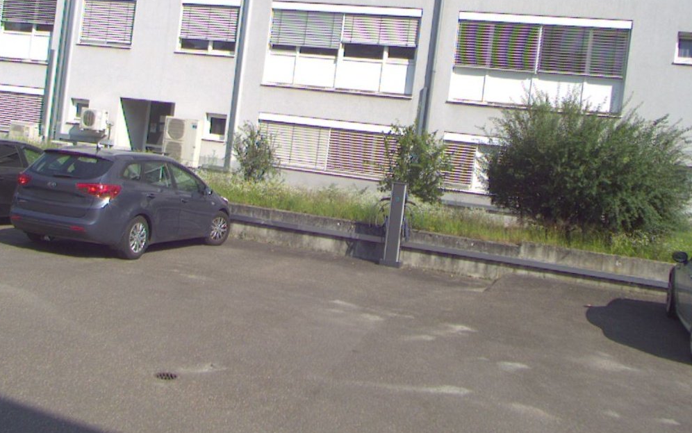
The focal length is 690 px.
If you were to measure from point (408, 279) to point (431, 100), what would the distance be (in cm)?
783

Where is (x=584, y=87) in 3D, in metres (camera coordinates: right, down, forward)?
(5.95, -3.12, 17.39)

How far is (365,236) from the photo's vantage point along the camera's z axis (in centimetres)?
1301

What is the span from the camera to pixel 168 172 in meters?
10.5

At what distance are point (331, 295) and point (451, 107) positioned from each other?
10172mm

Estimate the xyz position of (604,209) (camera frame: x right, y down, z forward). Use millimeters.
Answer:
(4623, -138, 12659)

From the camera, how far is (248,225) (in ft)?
44.6

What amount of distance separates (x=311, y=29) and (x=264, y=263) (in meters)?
9.89

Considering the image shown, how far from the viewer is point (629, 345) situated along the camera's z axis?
837cm

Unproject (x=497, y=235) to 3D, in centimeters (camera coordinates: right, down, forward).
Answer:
(277, 33, 1284)

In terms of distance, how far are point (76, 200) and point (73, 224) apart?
333 millimetres

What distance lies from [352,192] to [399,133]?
1.83 m

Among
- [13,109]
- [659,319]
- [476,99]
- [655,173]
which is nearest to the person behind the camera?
[659,319]

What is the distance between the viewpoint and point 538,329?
853 centimetres

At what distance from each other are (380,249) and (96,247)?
17.1 feet

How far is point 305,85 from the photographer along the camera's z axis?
19052 millimetres

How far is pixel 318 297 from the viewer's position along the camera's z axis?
28.6ft

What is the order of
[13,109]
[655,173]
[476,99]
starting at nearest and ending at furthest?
[655,173]
[476,99]
[13,109]

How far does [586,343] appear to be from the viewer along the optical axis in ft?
26.6

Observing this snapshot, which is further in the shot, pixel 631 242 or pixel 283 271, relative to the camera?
pixel 631 242

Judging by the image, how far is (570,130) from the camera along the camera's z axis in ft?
44.4

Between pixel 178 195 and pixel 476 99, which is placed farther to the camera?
pixel 476 99

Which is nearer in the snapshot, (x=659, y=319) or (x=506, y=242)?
(x=659, y=319)
